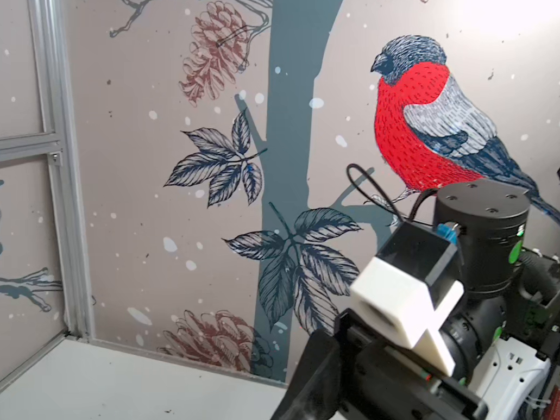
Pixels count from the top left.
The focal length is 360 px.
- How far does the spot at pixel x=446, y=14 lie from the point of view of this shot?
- ~58.9 cm
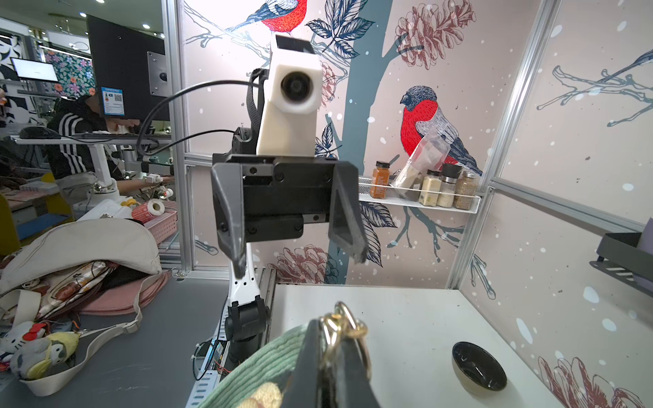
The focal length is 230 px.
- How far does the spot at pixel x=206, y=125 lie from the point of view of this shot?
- ~66.9 cm
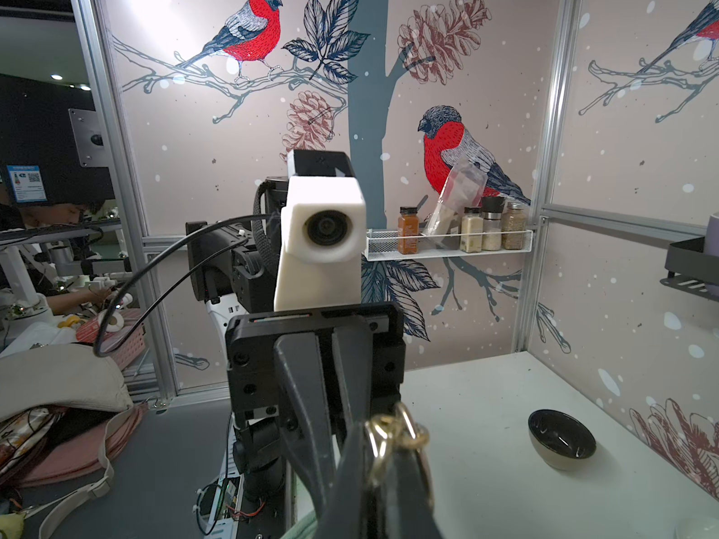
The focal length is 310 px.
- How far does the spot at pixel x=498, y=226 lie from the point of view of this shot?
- ~76.4 cm
